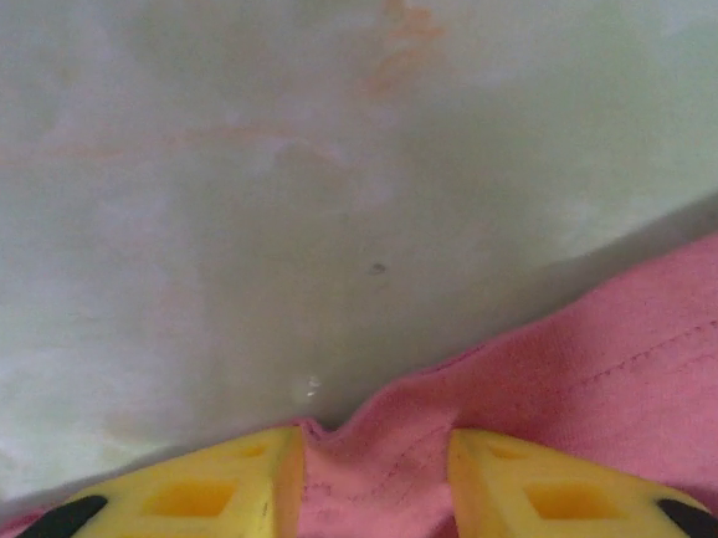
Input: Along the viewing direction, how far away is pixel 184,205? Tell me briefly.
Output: About 7.7 cm.
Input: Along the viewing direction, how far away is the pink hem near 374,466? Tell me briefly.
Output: About 9.4 cm.
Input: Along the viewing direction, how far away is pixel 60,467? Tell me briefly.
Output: About 10.3 cm.
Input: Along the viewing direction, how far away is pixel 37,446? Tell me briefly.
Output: About 10.1 cm.
